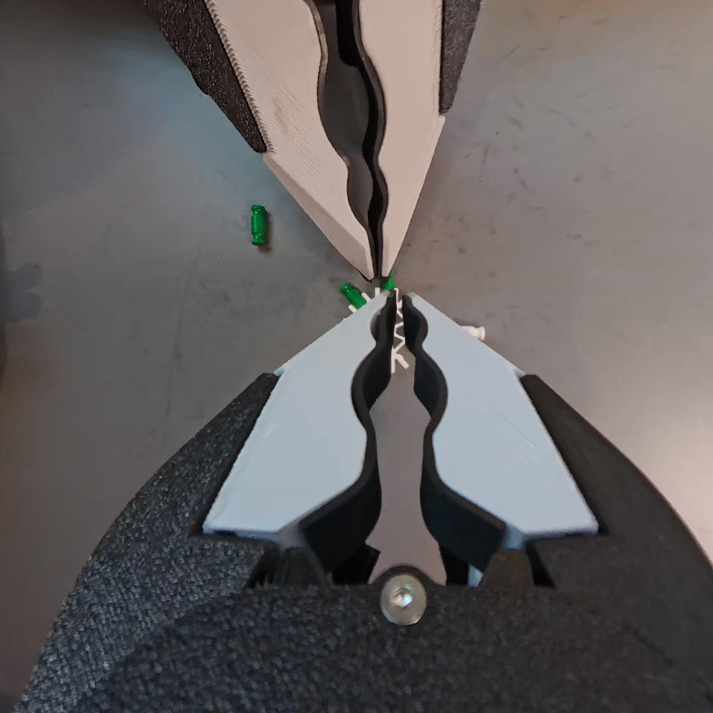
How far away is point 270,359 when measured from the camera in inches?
7.59

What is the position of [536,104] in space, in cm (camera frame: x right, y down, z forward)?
(8.0, -11.2, 16.6)

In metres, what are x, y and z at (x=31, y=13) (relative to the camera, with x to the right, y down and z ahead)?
(-0.157, -0.169, 0.212)

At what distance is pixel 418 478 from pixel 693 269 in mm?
150

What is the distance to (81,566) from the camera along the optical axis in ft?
0.695

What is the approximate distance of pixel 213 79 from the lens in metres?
0.109

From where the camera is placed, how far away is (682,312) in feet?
0.512

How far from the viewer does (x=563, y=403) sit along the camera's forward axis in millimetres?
85

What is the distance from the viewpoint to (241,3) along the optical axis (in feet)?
0.329

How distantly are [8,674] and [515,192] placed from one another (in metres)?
0.327

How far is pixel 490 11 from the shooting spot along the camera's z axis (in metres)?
0.169

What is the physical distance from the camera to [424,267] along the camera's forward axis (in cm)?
17.8

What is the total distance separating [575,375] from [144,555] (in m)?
0.163

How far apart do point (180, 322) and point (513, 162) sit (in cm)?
17.0

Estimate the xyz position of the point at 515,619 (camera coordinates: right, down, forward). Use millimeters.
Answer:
(20, 32, 49)

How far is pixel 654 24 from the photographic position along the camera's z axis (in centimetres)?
15.5

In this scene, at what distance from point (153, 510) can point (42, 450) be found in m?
0.185

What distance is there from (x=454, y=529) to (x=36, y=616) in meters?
0.240
